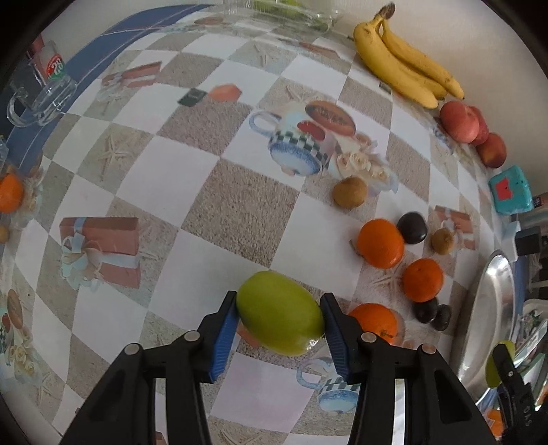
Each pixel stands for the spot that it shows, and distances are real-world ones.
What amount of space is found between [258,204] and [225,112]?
9.2 cm

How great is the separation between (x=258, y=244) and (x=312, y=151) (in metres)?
0.089

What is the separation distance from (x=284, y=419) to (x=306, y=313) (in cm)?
10.5

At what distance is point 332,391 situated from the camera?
129mm

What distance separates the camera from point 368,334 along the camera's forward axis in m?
0.076

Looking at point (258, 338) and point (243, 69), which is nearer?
point (258, 338)

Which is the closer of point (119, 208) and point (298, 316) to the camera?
point (298, 316)

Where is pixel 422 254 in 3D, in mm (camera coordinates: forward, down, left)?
(167, 13, -139)

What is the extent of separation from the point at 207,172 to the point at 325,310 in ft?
0.399

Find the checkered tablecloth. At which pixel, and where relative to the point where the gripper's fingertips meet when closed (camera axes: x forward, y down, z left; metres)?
(192,191), offset (0.007, -0.070, 0.060)

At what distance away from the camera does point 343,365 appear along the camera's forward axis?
0.229 ft

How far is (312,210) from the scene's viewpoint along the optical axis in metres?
0.152

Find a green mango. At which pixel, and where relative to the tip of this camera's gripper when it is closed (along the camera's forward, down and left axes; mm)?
(280, 313), offset (-34, 0, -2)

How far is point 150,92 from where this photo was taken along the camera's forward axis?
0.472ft

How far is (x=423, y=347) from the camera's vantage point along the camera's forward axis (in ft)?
0.205

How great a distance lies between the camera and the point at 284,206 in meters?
0.148

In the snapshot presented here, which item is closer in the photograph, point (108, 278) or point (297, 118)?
point (108, 278)

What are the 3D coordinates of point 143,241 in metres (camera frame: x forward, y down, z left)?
(0.125, 0.000, 0.093)

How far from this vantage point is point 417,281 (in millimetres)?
135
